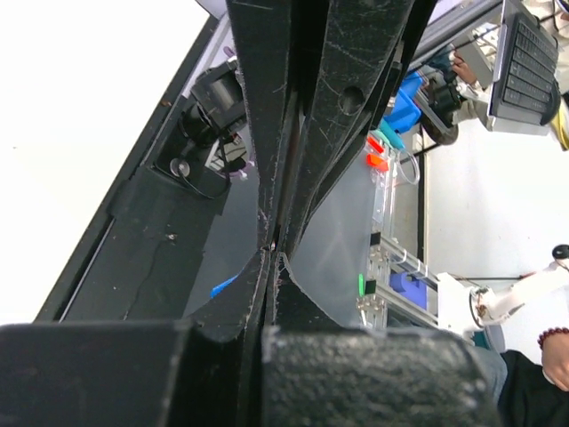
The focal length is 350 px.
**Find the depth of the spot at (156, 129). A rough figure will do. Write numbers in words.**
Fifty-two centimetres.

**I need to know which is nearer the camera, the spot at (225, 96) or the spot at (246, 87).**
The spot at (246, 87).

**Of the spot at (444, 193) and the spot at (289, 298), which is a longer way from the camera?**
The spot at (444, 193).

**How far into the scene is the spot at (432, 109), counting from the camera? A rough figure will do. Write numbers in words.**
One hundred thirty centimetres.

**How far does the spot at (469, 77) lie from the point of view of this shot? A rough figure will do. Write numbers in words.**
One hundred twenty-two centimetres.

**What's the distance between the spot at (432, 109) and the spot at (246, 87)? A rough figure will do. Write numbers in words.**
One hundred thirty-six centimetres.

